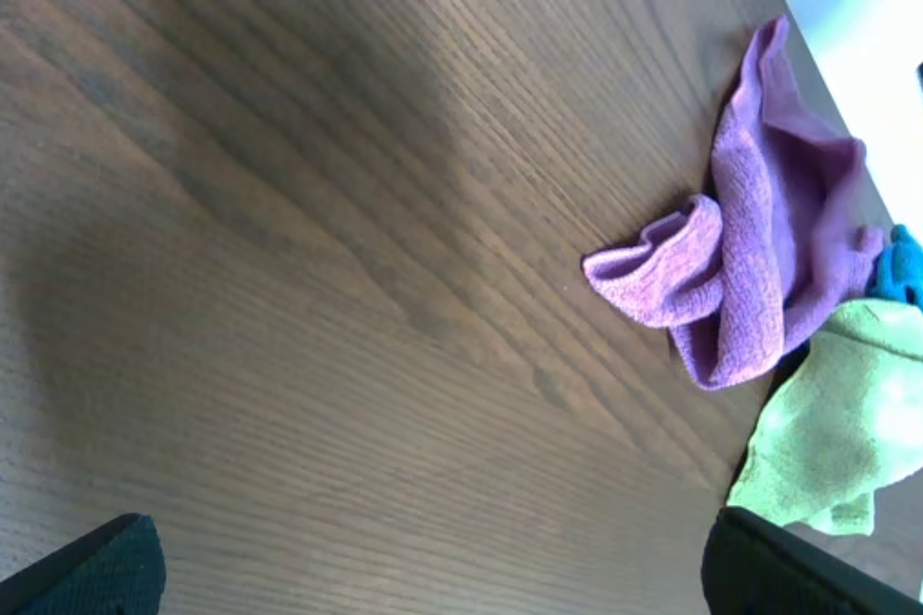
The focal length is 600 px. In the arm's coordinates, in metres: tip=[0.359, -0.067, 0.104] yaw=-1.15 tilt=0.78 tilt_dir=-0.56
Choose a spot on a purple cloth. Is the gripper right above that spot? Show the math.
Purple cloth: at (739, 271)
Spot straight below the gripper: (184, 420)
Error right in the image ≈ 0.294 m
Error up in the image ≈ 0.057 m
Image right, in the arm's axes = (cos(yaw), sin(yaw)) = (cos(-1.15), sin(-1.15)) = (0.408, -0.913)
Image up, in the arm's axes = (-sin(yaw), cos(yaw)) = (0.913, 0.408)
Move = error right × image right + error up × image up = 0.294 × (0.408, -0.913) + 0.057 × (0.913, 0.408) = (0.172, -0.245) m
Target = tip + move = (0.359, -0.067) + (0.172, -0.245) = (0.531, -0.312) m
Length of the move = √(0.172² + (-0.245)²) = 0.299 m
Lined up (within 0.02 m)? 0.299 ≥ 0.02, so no
